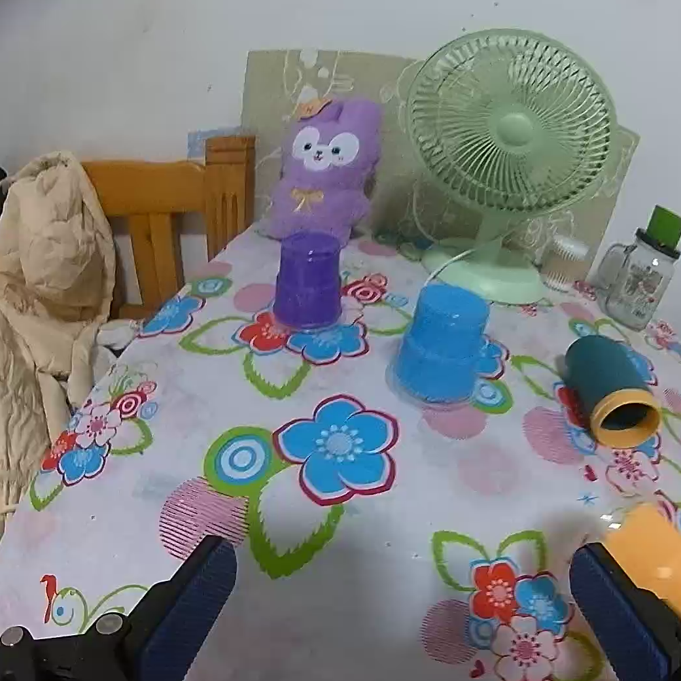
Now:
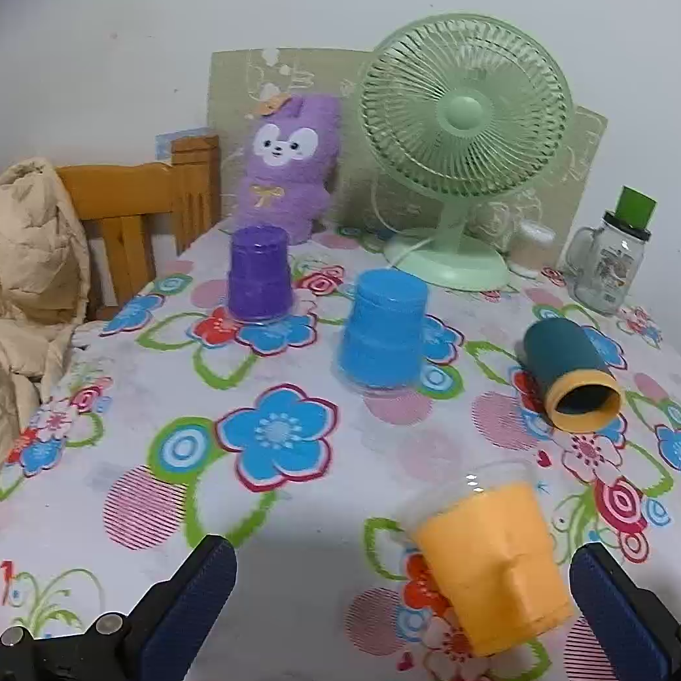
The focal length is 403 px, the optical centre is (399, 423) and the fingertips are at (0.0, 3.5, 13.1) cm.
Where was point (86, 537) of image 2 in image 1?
[141, 551]
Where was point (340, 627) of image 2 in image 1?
[415, 638]
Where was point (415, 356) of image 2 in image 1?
[472, 371]
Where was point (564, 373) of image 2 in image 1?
[611, 392]
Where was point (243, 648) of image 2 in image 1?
[320, 663]
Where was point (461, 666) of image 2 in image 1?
[527, 671]
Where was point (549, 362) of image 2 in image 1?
[592, 379]
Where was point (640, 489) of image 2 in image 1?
[675, 502]
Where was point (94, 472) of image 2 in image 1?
[144, 482]
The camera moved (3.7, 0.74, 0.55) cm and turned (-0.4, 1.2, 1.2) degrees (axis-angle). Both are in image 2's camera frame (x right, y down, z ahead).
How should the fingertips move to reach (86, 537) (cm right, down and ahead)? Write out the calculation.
In image 1: (141, 551)
Lens distortion: too large to triangulate
Depth ≈ 18.2 cm
Right of the camera ≈ -19.0 cm
Down from the camera ≈ 6.9 cm
Offset = (right, down, depth) - fingertips = (-19.0, 6.9, 18.2) - (0.0, 3.5, 13.1) = (-19.0, 3.4, 5.1) cm
Would closing now pinch that exact spot? no
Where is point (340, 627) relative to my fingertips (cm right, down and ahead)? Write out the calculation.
In image 1: (415, 638)
Lens distortion: too large to triangulate
Depth ≈ 18.6 cm
Right of the camera ≈ -3.0 cm
Down from the camera ≈ 10.4 cm
Offset = (right, down, depth) - fingertips = (-3.0, 10.4, 18.6) - (0.0, 3.5, 13.1) = (-3.0, 6.9, 5.5) cm
Would closing now pinch that exact spot? no
